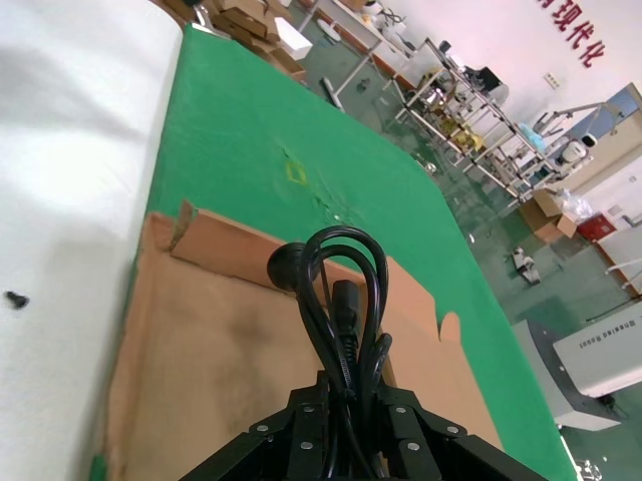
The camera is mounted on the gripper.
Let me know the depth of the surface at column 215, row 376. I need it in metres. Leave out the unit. 0.277
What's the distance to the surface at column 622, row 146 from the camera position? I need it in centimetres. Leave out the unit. 561.0
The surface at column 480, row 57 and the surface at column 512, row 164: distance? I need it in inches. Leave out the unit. 57.8
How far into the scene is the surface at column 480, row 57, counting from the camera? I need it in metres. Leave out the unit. 5.057
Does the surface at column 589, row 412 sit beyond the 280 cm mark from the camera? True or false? false
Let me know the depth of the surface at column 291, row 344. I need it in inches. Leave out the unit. 13.4
